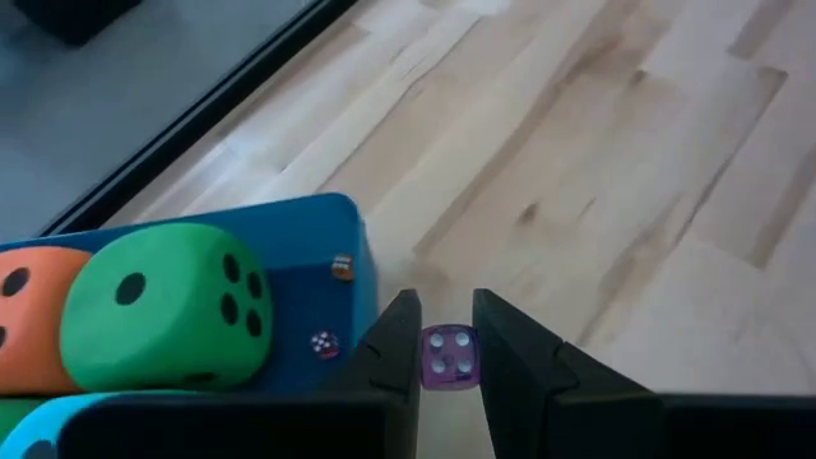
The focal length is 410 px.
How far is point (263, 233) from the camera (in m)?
0.257
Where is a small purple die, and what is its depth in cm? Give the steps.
Pixel: (448, 355)
Edges: (446, 325), (452, 390)
Apparent size = sqrt((452 - 446)**2 + (390 - 325)**2) = 65 px
Real size ~ 1.5 cm
Distance from the camera = focal length * real size / apparent size = 410 * 1.5 / 65 = 9.5 cm
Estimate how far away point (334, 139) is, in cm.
34.0
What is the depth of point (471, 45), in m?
0.361
